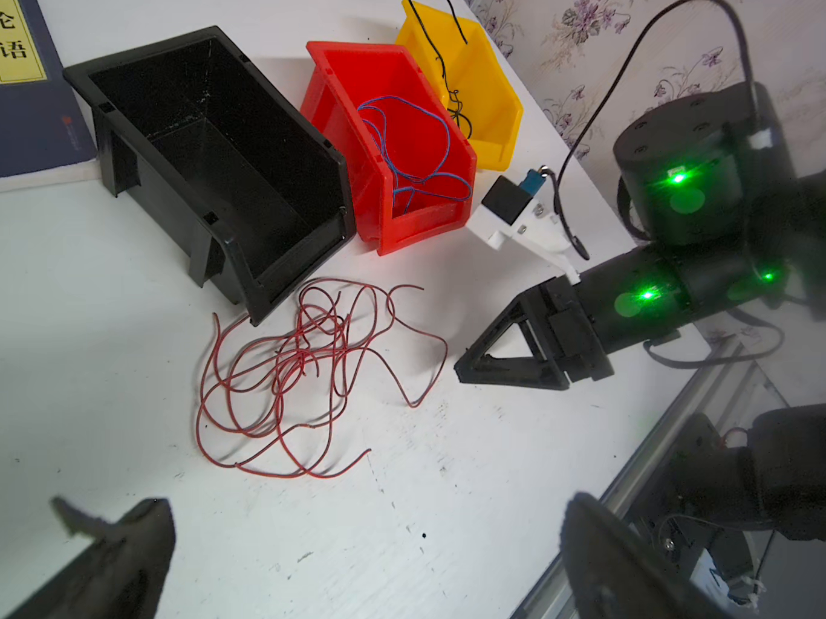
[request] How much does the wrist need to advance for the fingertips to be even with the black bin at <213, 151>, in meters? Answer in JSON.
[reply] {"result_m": 0.304}
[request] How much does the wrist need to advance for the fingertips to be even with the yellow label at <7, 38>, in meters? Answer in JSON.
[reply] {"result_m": 0.293}
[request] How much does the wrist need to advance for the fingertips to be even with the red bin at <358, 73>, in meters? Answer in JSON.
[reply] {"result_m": 0.386}
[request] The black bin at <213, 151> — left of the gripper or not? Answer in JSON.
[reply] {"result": true}
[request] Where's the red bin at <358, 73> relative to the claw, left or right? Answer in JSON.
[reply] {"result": "left"}
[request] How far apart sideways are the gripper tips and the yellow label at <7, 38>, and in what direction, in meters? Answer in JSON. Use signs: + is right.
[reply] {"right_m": -0.275}
